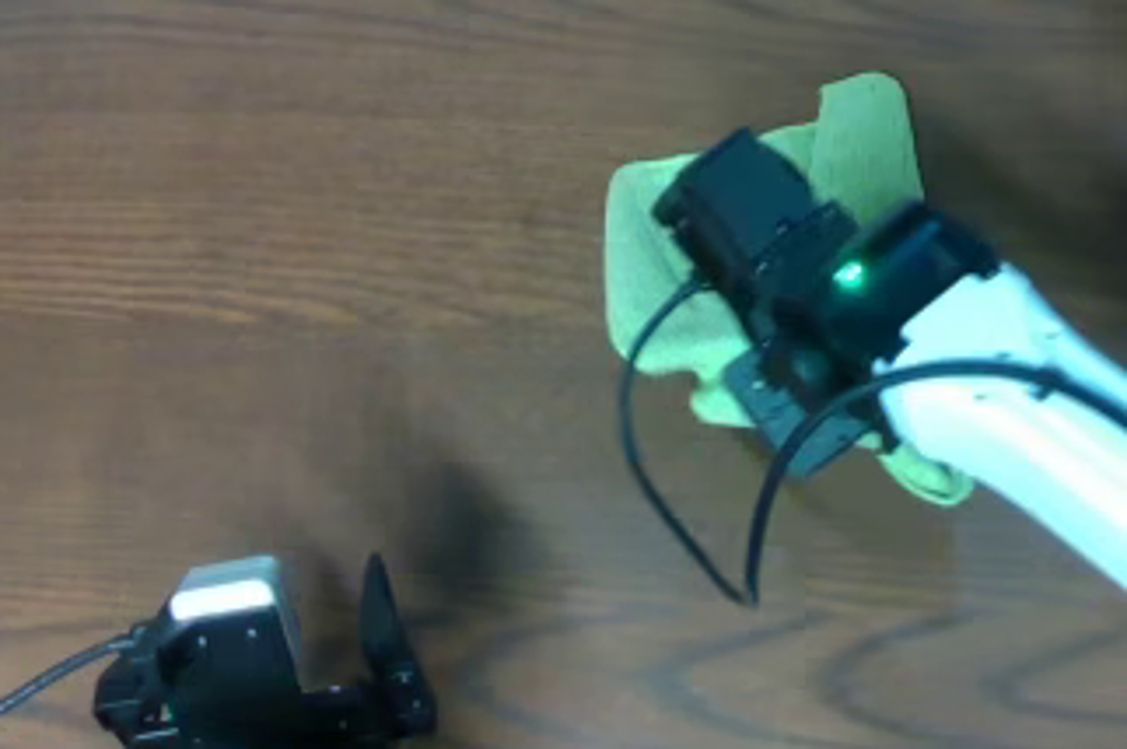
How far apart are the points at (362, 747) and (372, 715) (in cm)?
2.6
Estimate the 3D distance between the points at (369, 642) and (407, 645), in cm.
1.7
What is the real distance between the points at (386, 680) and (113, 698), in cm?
11.6
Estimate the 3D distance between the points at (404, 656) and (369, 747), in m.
0.044
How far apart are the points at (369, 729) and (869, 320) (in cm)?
31.4
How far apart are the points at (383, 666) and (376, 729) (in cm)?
2.9
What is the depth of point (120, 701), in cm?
70.2
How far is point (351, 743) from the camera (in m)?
0.717
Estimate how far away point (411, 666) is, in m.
0.727
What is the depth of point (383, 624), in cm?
72.1
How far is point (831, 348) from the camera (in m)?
0.574
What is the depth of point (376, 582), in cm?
75.4
